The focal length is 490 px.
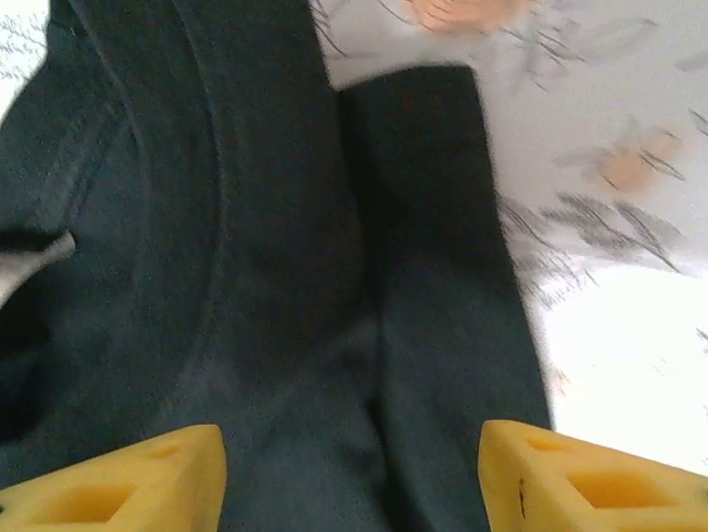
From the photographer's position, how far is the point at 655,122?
13.7 cm

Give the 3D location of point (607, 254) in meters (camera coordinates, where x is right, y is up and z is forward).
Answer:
(0.074, 0.004, 0.143)

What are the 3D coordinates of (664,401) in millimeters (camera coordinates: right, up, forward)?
(89, -39, 142)

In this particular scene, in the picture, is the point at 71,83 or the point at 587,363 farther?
the point at 587,363

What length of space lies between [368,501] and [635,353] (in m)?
0.088

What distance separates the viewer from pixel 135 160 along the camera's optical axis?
0.125 metres

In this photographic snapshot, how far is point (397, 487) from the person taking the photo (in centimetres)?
14.4

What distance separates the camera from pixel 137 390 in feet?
0.423

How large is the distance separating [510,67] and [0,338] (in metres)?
0.166

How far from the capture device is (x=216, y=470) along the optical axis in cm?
9.0

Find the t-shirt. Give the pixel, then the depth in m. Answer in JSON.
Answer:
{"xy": [268, 272], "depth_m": 0.126}

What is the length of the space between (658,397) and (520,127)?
8.8 cm

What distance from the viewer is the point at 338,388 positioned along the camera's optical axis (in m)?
0.139

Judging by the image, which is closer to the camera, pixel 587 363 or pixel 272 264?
pixel 272 264

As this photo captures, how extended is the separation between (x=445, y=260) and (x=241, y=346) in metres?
0.061

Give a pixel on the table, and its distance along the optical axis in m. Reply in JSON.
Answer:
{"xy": [645, 335], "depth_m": 0.142}

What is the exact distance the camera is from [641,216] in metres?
0.140

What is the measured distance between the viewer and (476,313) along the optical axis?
0.140 meters

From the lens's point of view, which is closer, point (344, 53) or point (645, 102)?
point (645, 102)
